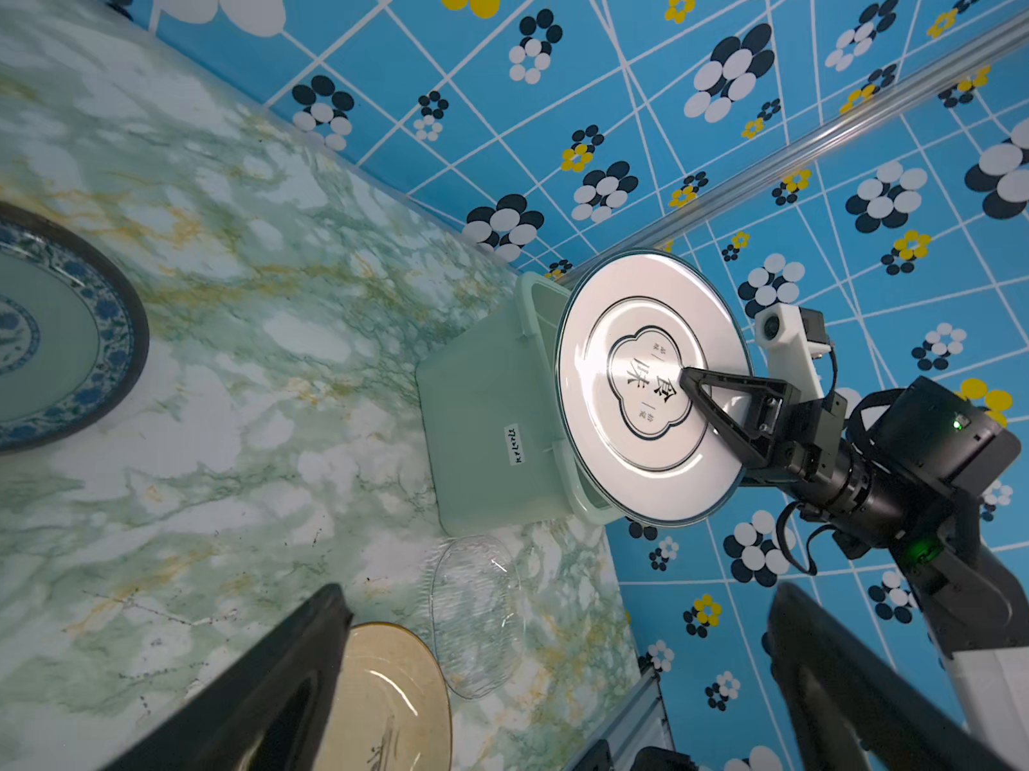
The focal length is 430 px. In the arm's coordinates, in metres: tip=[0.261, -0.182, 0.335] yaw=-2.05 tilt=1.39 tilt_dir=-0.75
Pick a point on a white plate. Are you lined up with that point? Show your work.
White plate: at (647, 322)
Where the gripper would land if it went straight down: (32, 738)
Gap right in the image ≈ 0.126 m
Gap up in the image ≈ 0.209 m
Image right, in the arm's axes = (cos(yaw), sin(yaw)) = (cos(-2.05), sin(-2.05)) = (-0.461, -0.887)
Image up, in the arm's axes = (-sin(yaw), cos(yaw)) = (0.887, -0.461)
Move = gap right × image right + gap up × image up = 0.126 × (-0.461, -0.887) + 0.209 × (0.887, -0.461) = (0.127, -0.208) m
New position = tip + move = (0.261, -0.182) + (0.127, -0.208) = (0.388, -0.390) m
Distance to move = √(0.127² + (-0.208)²) = 0.244 m
Lined up (within 0.02 m)? 0.244 ≥ 0.02, so no
